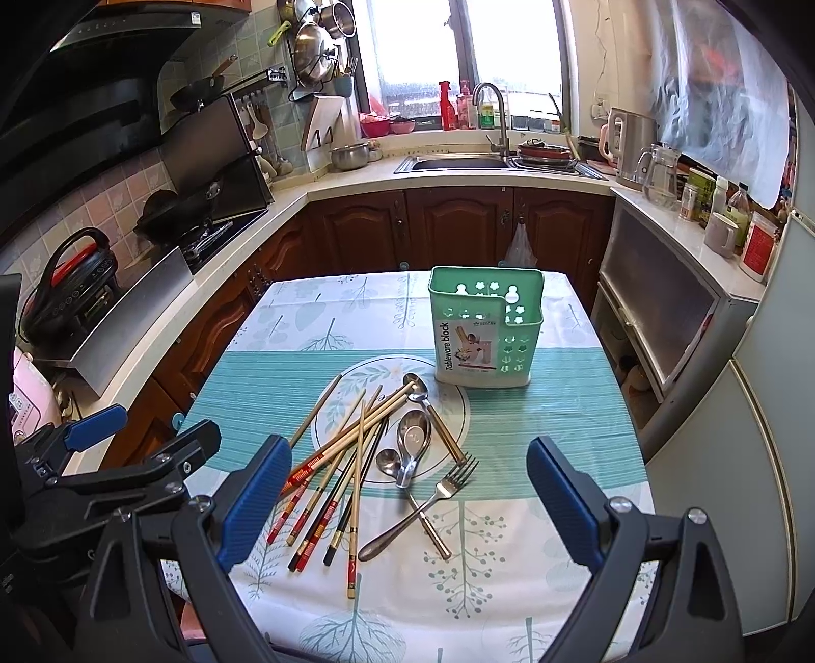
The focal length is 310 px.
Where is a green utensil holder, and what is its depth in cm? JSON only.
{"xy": [488, 316], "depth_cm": 35.7}
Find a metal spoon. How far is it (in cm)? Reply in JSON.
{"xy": [388, 461], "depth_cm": 36.4}
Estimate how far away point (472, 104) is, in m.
1.176
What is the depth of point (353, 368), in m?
0.501
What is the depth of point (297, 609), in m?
0.235
